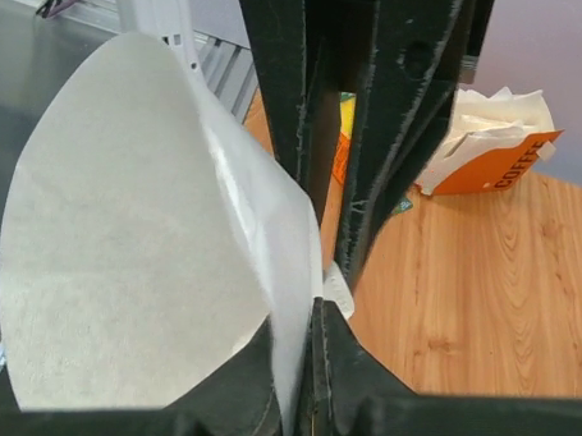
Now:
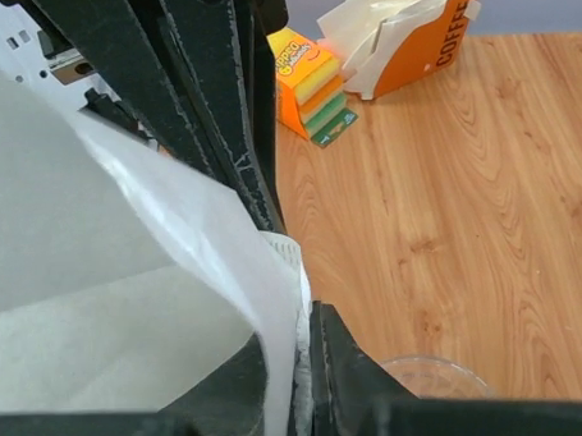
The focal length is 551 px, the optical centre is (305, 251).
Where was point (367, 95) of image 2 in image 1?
[427, 190]
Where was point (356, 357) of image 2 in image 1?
on the gripper
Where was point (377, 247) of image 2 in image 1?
[399, 332]
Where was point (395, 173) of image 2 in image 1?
[433, 269]
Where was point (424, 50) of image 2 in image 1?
[490, 169]
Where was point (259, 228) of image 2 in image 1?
moved
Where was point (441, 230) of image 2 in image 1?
[461, 337]
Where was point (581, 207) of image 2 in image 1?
out of view
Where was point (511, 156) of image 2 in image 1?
[538, 291]
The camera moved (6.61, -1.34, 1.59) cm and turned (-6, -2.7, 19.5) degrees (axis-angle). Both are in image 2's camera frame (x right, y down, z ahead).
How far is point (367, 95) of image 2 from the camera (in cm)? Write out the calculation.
In image 1: (427, 190)
Lens distortion: small
With the camera's turn undone = (427, 190) rotated by (6, 2.7, -19.5) degrees = (419, 88)
Parallax in x = 419 - 367 = 52 px
Pixels from centre = 419 - 305 = 114 px
Depth = (focal length * move right - pixels from centre * move ahead) / parallax = (551 * 6.61 - 114 * 1.59) / 52 = (3642.11 - 181.26) / 52 = 3460.85 / 52 = 66.6 cm
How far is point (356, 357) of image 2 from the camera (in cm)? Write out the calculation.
In image 1: it moves with the camera, so can't triangulate
Depth ~ 10.2 cm
